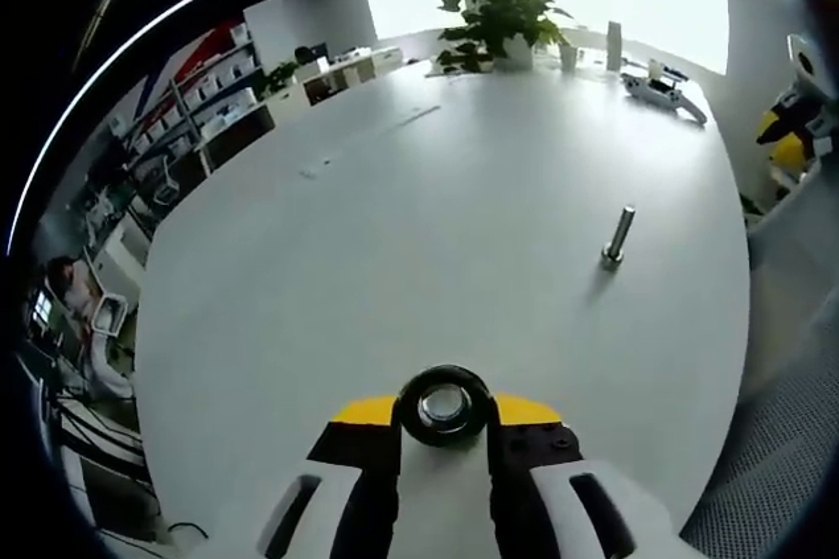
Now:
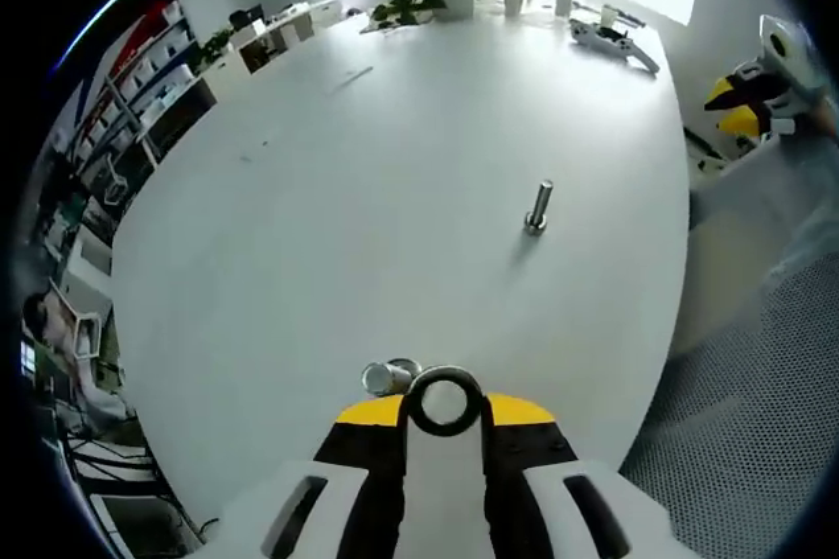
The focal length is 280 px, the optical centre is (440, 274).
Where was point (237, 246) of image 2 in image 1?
[281, 253]
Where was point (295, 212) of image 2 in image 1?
[350, 228]
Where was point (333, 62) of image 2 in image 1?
[399, 99]
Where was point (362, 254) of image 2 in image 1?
[421, 276]
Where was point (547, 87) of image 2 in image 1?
[607, 135]
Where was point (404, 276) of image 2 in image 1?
[468, 303]
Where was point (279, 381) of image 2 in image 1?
[300, 400]
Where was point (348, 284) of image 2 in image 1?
[401, 305]
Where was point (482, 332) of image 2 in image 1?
[553, 369]
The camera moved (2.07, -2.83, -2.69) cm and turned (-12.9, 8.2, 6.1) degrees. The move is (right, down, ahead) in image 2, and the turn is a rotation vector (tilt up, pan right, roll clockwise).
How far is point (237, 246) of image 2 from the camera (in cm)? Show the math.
Match in image 1: (281, 253)
Lens distortion: too large to triangulate
Estimated depth ≈ 27.6 cm
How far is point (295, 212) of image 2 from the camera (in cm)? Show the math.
Match in image 1: (350, 228)
Lens distortion: too large to triangulate
Estimated depth ≈ 28.3 cm
